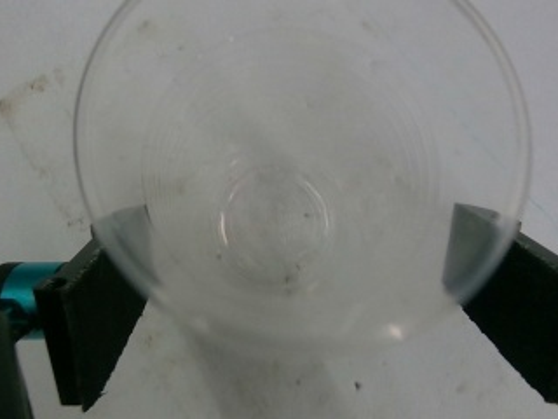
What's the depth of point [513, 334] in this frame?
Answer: About 8.0 centimetres.
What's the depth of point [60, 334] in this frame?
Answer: About 6.2 centimetres.
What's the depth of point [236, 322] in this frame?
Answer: About 13.7 centimetres.
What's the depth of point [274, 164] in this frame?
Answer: About 15.1 centimetres.
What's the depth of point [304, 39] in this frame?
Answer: About 16.5 centimetres.
